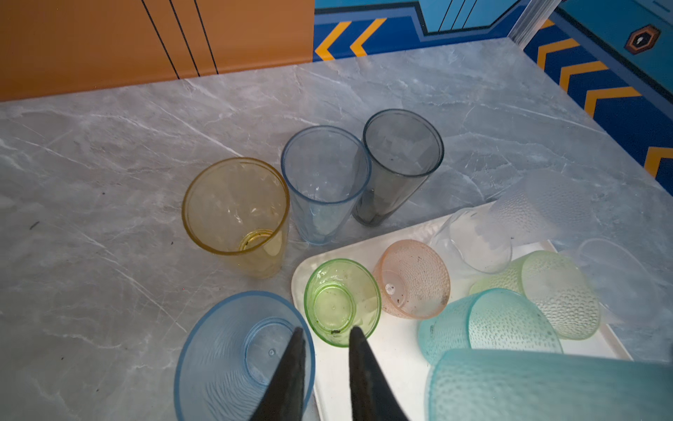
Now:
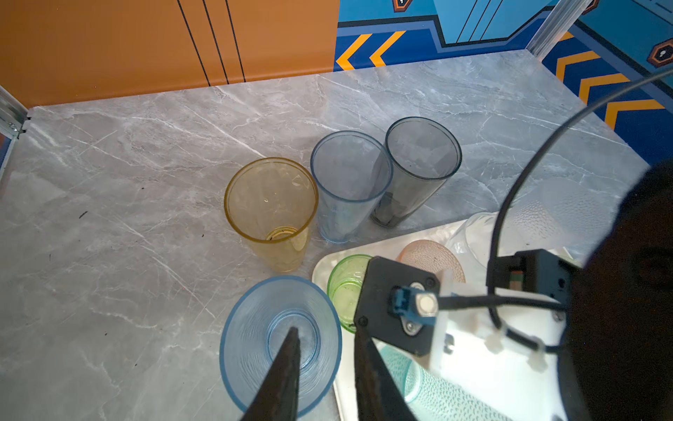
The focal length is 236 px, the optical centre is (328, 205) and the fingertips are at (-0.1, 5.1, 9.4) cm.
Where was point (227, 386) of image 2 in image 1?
[179, 417]
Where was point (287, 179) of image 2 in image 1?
[257, 180]
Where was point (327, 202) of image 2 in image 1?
[301, 205]
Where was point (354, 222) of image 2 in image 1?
[332, 223]
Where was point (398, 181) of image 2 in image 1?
[378, 178]
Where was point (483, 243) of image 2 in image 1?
[468, 239]
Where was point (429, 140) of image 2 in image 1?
[410, 133]
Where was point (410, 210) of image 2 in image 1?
[393, 207]
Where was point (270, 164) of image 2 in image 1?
[235, 165]
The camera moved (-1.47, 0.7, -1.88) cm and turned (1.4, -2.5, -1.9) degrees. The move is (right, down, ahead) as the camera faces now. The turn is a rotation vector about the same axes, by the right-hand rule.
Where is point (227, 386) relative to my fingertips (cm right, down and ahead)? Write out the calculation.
Same point in image 1: (179, 417)
Lens distortion: small
With the camera's turn undone = (179, 417) rotated by (-1.4, 2.5, 1.9) degrees = (183, 417)
Disparity in x = 183 - 227 = -44 px
Pixels from centre = 183 - 328 = -145 px
Depth = (focal length · move right - pixels from centre · move ahead) / disparity = (236 · (-1.47) - (-145) · (-1.88)) / (-44) = (-346.92 - 272.6) / (-44) = -619.52 / (-44) = 14.1 cm
Right of the camera ≈ -6.0 cm
Down from the camera ≈ 10.1 cm
Offset = (right, down, depth) - fingertips = (-6.0, 10.1, 14.1) - (-0.1, 5.1, 9.4) = (-5.9, 5.0, 4.7) cm
Between the fingers? no
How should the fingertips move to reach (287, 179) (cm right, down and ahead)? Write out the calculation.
Same point in image 1: (257, 180)
Lens distortion: small
With the camera's turn undone = (257, 180) rotated by (-1.4, 2.5, 1.9) degrees = (269, 184)
Disparity in x = 269 - 287 = -18 px
Pixels from centre = 269 - 328 = -59 px
Depth = (focal length · move right - pixels from centre · move ahead) / disparity = (236 · (-1.47) - (-59) · (-1.88)) / (-18) = (-346.92 - 110.92) / (-18) = -457.84 / (-18) = 25.4 cm
Right of the camera ≈ -4.3 cm
Down from the camera ≈ -2.6 cm
Offset = (right, down, depth) - fingertips = (-4.3, -2.6, 25.4) - (-0.1, 5.1, 9.4) = (-4.2, -7.7, 16.0) cm
Between the fingers? no
